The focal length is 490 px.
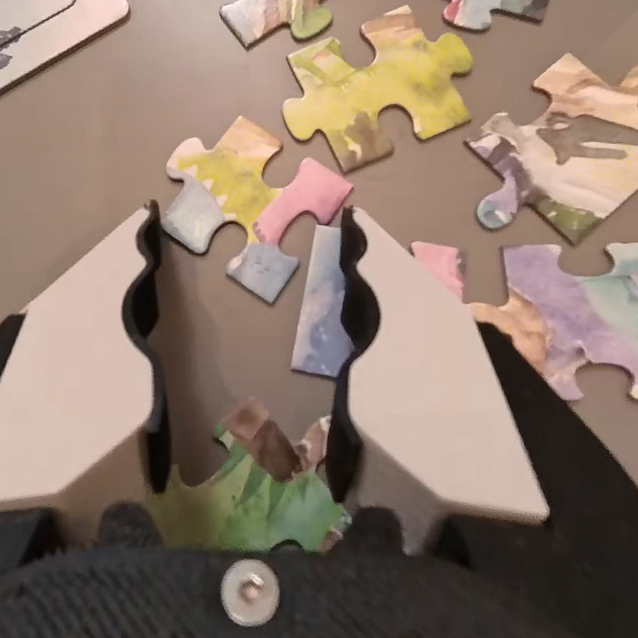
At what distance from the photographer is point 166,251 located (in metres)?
0.150

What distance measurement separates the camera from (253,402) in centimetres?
14.9

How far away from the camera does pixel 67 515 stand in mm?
63

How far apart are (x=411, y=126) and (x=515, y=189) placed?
3.8cm

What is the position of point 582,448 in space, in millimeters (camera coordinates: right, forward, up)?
(36, 77, -17)

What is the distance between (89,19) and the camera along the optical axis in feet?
0.500

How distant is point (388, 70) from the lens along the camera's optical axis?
0.159 meters

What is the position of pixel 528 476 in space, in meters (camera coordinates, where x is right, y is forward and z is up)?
(0.027, 0.073, -0.020)

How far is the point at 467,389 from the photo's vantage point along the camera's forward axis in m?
0.083

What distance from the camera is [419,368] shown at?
3.37 inches

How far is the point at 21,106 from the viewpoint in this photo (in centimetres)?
15.1

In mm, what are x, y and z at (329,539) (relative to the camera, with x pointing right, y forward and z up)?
(1, 148, -59)

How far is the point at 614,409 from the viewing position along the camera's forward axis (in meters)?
0.156
